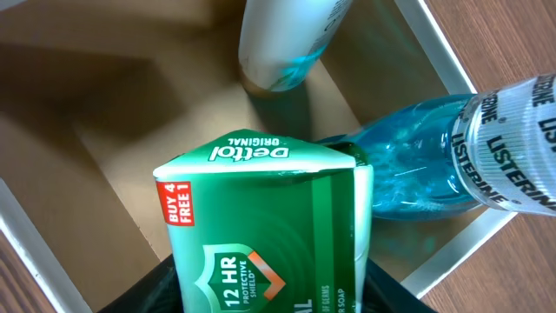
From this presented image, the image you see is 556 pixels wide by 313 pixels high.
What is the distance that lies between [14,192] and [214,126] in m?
0.119

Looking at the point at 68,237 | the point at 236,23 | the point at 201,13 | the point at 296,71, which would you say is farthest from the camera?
the point at 236,23

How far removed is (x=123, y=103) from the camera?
0.637 ft

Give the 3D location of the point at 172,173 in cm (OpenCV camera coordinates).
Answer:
(-2.4, 0.4, 6.5)

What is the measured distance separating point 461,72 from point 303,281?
0.391 feet

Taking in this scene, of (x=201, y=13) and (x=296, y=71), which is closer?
(x=296, y=71)

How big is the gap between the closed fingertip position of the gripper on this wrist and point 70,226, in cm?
9.5

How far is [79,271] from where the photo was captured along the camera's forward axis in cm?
11.0

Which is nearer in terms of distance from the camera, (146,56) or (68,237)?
(68,237)

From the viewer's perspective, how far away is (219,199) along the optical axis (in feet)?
0.211

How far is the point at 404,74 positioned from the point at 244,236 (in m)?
0.133

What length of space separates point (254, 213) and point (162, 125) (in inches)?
6.19

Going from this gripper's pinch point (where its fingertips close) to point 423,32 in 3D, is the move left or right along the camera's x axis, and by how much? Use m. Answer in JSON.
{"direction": "right", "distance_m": 0.069}

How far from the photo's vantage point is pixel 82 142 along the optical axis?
188 mm

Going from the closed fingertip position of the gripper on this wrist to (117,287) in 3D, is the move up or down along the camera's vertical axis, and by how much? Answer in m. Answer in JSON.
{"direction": "down", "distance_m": 0.026}

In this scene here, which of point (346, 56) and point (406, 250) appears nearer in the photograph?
point (406, 250)

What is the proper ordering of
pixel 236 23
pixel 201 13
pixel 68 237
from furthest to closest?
pixel 236 23
pixel 201 13
pixel 68 237

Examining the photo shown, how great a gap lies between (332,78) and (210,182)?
181 millimetres

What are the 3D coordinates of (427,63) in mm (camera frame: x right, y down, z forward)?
(74, -44, 136)

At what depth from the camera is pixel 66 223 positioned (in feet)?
0.398

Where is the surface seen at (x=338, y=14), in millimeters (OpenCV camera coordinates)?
(27, -60, 119)

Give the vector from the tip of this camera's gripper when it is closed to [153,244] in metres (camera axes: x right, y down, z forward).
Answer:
(-0.083, 0.026, 0.097)

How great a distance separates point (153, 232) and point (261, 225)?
0.156 metres

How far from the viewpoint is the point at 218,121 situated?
0.672 feet

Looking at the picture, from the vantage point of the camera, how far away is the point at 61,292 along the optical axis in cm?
9.6

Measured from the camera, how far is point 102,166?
0.189 meters

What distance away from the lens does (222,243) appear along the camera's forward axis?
0.066 meters
